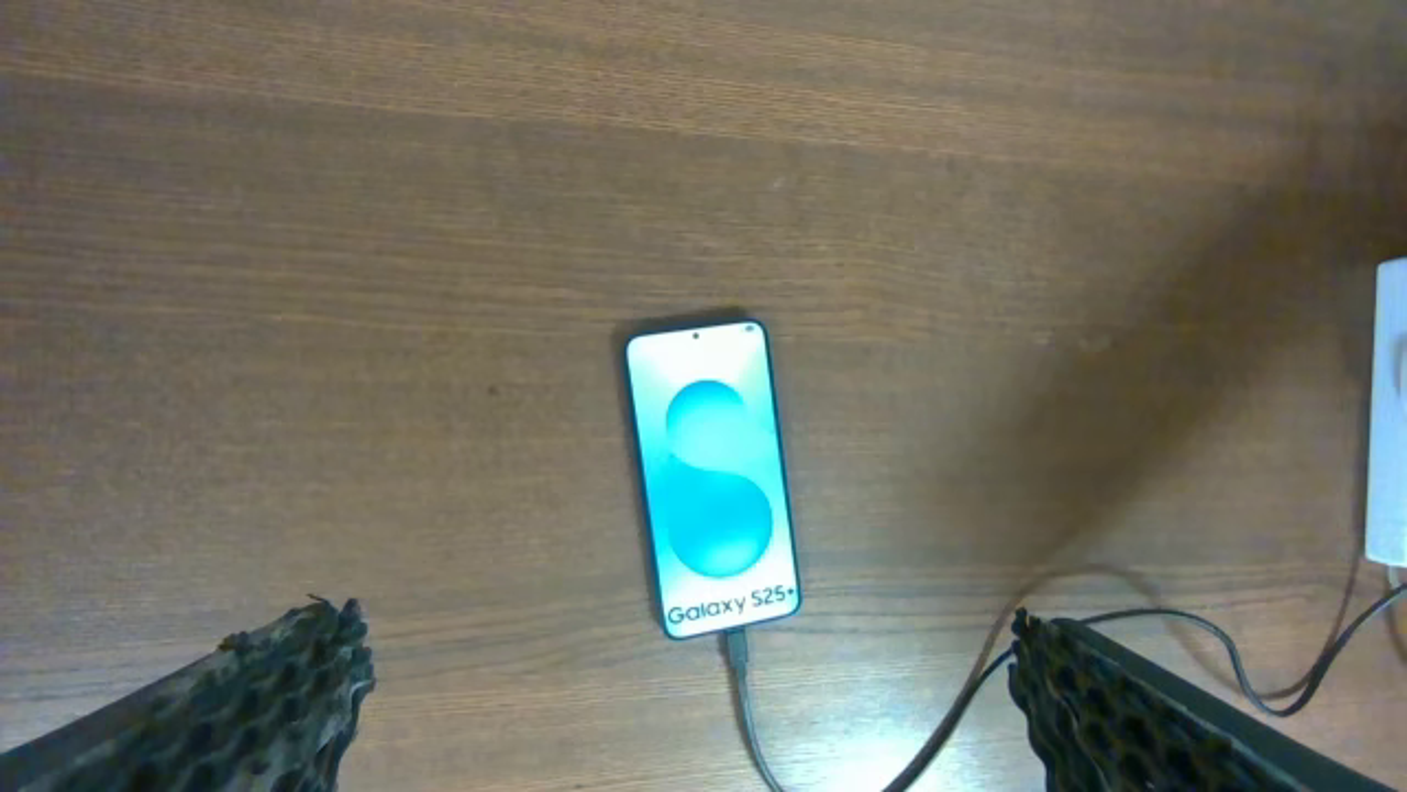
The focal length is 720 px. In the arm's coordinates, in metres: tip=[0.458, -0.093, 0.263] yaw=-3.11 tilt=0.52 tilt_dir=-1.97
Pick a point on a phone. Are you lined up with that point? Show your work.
Phone: pixel (695, 366)
Going straight down, the gripper lands at: (575, 472)
Offset right in the image ≈ 0.059 m
Offset up in the image ≈ 0.054 m
Image right, in the arm's axes = (cos(yaw), sin(yaw)) = (cos(-3.11), sin(-3.11)) = (-1.000, -0.032)
Image up, in the arm's axes = (-sin(yaw), cos(yaw)) = (0.032, -1.000)
Move = offset right * image right + offset up * image up = 0.059 * (-1.000, -0.032) + 0.054 * (0.032, -1.000) = (-0.057, -0.056) m
Goal = tip + move = (0.458, -0.093) + (-0.057, -0.056) = (0.401, -0.149) m
Distance to move = sqrt((-0.057)^2 + (-0.056)^2) = 0.080 m
Lined up (within 0.02 m)? 0.080 >= 0.02, so no
